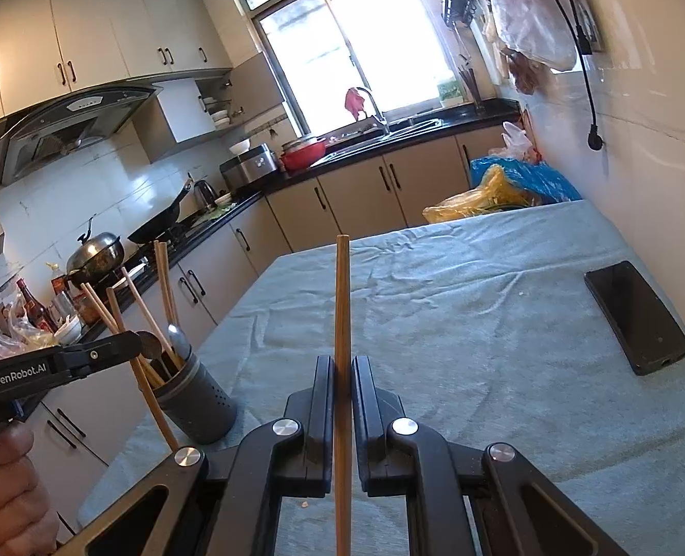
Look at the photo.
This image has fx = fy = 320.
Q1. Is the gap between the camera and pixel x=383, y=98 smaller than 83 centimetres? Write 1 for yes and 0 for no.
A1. 0

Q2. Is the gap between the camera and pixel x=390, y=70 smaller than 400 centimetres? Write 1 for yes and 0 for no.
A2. 1

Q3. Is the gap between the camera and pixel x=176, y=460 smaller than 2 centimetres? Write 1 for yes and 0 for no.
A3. 0

